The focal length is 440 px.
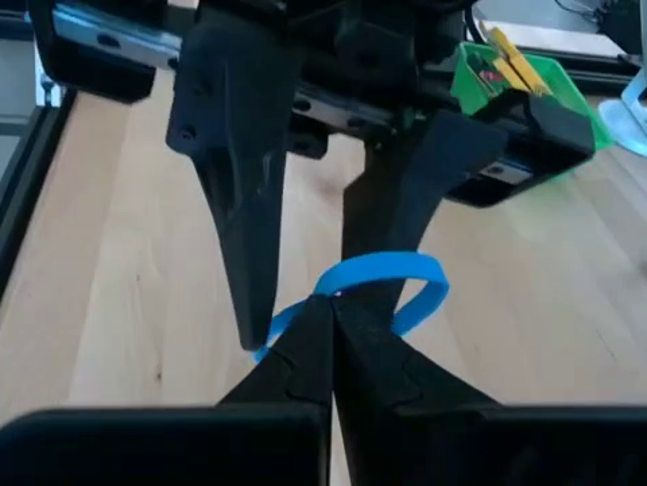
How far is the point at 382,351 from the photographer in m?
0.076

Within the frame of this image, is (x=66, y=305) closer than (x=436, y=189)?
No

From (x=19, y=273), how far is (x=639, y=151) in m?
0.600

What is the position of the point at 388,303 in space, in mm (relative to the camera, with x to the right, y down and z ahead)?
(19, 17, 129)

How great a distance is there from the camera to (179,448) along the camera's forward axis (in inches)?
1.35

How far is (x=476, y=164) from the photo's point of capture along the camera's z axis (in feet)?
0.460

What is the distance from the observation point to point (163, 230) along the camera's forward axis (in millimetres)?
302

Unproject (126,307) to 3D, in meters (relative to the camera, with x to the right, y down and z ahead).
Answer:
(-0.121, 0.039, 0.259)

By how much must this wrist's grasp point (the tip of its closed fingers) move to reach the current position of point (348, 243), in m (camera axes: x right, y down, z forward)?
(0.006, -0.018, 0.048)

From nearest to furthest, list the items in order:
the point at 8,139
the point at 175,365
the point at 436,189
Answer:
the point at 436,189 < the point at 175,365 < the point at 8,139

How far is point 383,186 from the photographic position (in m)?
0.147

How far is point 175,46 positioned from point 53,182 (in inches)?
9.45

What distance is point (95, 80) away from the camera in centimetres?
13.6

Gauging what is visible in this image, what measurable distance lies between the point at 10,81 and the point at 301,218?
1.790m

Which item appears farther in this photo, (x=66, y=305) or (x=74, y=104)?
(x=74, y=104)

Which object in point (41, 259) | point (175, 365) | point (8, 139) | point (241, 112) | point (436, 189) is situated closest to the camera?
point (241, 112)

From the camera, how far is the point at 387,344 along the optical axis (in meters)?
0.079

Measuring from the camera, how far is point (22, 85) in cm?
155.9

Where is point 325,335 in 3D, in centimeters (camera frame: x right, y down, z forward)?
(0.0, 1.7, 8.1)

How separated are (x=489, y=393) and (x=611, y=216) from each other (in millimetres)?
247

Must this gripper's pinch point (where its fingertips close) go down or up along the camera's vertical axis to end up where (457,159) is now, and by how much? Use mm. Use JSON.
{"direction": "up", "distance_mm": 44}

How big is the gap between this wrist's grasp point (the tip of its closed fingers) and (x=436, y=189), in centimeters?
5.5

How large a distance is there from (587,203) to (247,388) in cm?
45.2

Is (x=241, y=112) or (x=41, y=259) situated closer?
(x=241, y=112)

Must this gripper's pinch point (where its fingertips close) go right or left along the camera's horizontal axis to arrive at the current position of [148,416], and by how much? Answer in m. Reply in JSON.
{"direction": "left", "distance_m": 0.017}

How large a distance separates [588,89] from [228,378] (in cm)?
58.3

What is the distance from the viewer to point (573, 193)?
43.4 cm
